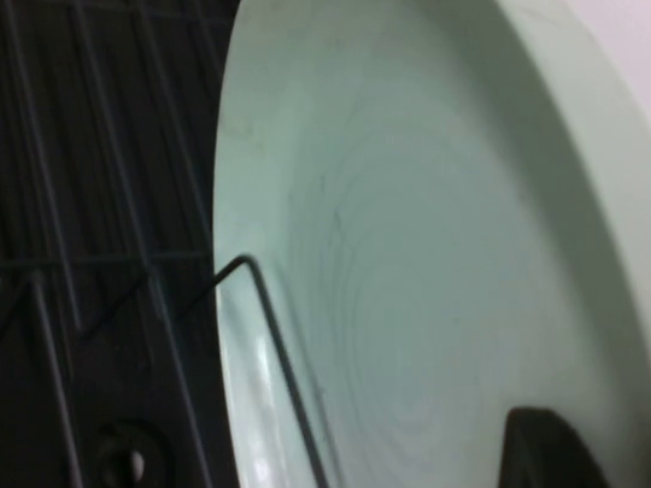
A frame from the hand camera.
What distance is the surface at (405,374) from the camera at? 0.189 meters
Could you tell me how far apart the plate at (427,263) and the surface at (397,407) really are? 0.045 meters
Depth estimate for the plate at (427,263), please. 0.173 meters
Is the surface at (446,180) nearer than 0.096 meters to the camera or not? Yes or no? no
